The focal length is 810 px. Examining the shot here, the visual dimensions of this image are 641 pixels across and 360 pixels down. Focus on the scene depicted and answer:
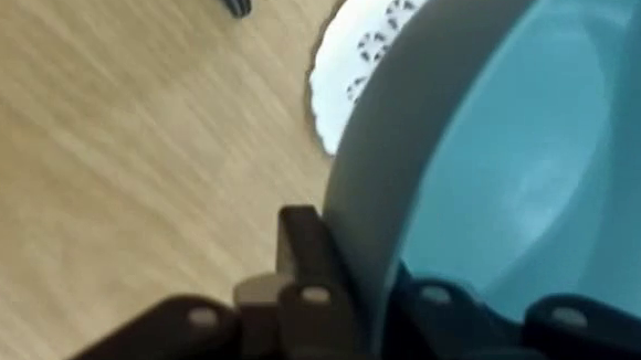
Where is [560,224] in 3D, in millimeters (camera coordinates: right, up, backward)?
(62, -12, -230)

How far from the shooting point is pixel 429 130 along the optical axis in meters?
0.13

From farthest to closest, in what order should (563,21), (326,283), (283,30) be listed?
(283,30) → (563,21) → (326,283)

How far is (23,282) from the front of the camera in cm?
29.5

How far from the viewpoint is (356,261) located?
0.14 metres

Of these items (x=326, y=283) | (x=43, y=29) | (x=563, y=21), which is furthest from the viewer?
(x=43, y=29)

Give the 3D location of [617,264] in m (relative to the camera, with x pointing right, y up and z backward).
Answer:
(0.076, -0.022, -0.230)

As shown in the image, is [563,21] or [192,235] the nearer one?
[563,21]

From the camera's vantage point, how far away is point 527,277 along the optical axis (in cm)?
22.7

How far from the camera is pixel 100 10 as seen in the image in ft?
0.85

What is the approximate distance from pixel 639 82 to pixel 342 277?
11.6cm

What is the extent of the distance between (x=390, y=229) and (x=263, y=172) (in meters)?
0.19

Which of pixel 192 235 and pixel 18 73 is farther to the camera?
pixel 192 235

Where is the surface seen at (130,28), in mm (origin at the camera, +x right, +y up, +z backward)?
(-64, 52, -267)

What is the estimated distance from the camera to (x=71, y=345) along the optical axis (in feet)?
1.03

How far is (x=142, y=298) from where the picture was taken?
12.46 inches

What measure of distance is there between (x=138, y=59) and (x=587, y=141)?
14.3 centimetres

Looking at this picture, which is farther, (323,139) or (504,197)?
(323,139)

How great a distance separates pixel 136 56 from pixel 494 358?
0.20 meters

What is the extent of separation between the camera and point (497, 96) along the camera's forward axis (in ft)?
0.69

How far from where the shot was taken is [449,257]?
0.21 metres

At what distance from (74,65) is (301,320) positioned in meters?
0.17

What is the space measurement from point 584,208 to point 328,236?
0.329 ft
